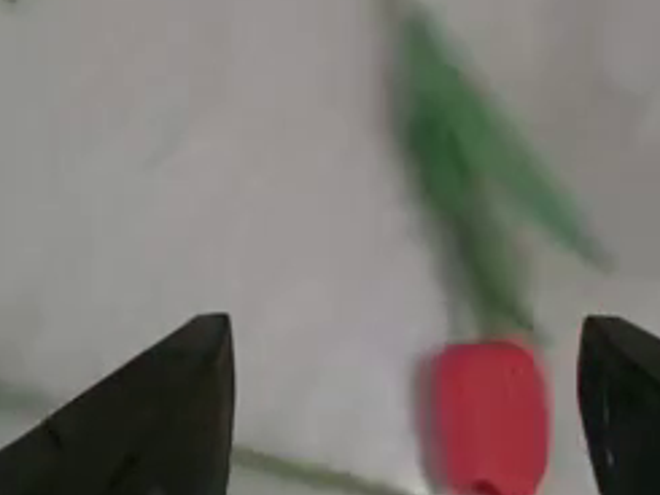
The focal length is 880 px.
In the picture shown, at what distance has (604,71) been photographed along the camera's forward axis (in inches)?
11.94

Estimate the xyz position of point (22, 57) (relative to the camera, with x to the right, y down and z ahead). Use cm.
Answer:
(-9.5, -5.9, 26.7)

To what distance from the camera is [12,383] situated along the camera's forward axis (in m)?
0.243

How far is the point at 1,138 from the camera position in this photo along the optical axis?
260 mm

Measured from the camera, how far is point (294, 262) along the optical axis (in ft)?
0.874

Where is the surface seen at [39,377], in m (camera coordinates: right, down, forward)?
(-0.081, 0.036, 0.245)

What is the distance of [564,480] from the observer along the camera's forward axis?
264 millimetres

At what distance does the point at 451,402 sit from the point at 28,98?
15.7 cm

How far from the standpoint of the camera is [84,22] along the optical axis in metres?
0.273

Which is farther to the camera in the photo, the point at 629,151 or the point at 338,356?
the point at 629,151

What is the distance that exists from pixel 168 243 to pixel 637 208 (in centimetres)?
15.5

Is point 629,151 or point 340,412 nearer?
point 340,412

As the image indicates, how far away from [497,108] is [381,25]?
48 millimetres

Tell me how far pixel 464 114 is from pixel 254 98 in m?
0.068

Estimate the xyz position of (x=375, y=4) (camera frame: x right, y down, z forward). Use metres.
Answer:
(0.016, -0.083, 0.294)

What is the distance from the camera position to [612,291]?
0.928ft

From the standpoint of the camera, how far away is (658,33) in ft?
1.022

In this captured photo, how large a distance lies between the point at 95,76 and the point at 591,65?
6.63 inches

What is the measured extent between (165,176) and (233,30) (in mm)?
55

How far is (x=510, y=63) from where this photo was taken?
0.297 meters
